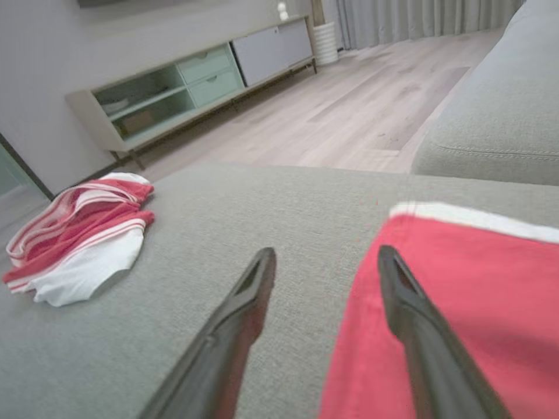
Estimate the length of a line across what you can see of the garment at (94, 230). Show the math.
Actual size ≈ 20.5 cm
Edges: (27, 291), (148, 182)
Apparent size = √((148 - 27)² + (291 - 182)²) = 163 px
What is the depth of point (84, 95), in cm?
146.9
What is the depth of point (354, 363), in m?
0.126
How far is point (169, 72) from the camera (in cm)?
182.2
